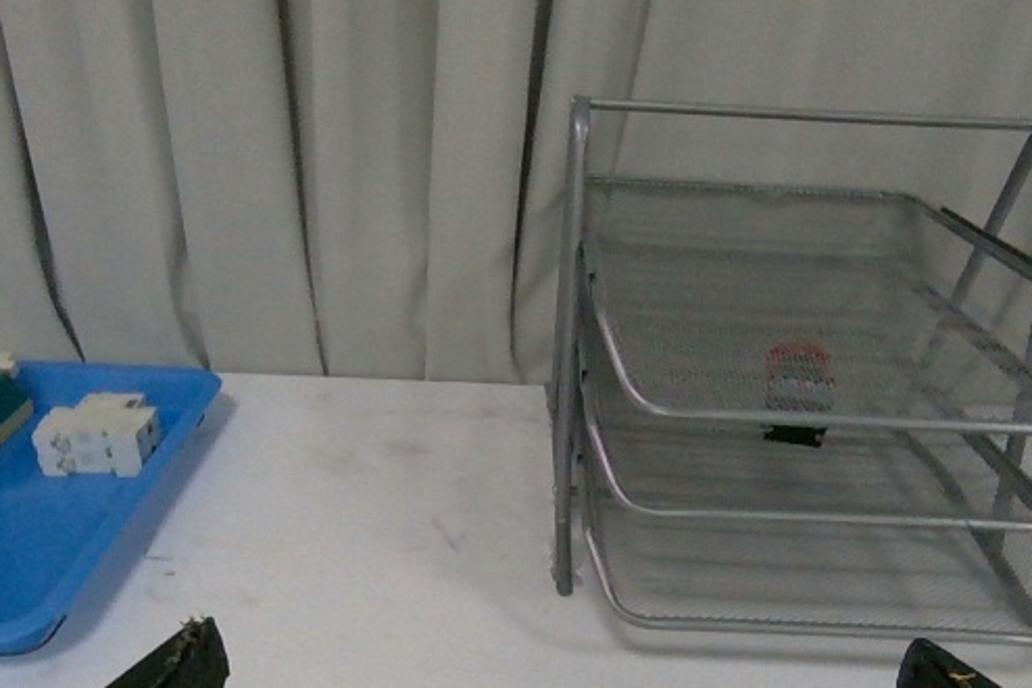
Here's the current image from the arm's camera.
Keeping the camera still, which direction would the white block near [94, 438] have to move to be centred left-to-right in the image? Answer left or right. right
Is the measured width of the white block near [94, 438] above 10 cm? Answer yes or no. No.
